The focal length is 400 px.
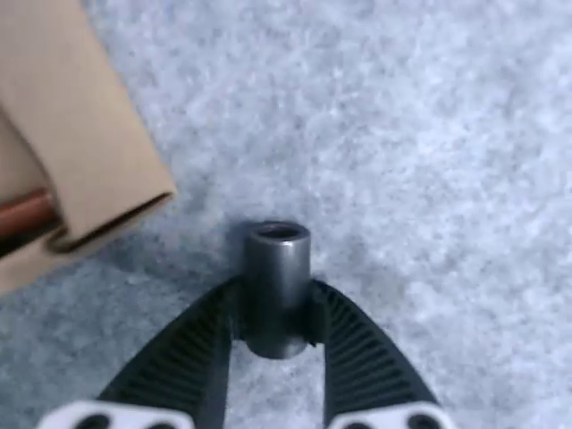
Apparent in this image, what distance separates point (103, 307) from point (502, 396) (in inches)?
4.89

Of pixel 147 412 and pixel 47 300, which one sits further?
pixel 47 300

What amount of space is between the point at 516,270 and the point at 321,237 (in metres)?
0.054

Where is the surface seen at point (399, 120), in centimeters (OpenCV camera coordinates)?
(2.6, -2.4, 10.1)

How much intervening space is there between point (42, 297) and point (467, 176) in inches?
4.82

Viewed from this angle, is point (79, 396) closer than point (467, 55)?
No

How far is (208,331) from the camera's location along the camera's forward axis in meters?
0.096

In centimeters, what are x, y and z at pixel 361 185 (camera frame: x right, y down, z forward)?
(1.7, -0.8, 10.7)

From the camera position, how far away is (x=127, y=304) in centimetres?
12.0

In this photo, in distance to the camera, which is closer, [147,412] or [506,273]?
[147,412]

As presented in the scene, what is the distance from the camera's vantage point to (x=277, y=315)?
106mm

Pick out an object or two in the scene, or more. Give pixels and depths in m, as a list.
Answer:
- held sleeve (276, 267): 0.105 m
- copper shaft (23, 215): 0.101 m

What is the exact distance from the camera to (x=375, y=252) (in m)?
0.113

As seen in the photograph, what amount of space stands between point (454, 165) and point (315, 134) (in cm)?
3.7

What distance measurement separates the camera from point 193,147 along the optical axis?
10.7cm

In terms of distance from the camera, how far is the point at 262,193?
4.34 inches

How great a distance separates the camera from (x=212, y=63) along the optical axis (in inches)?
3.95

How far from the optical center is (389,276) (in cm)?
11.5
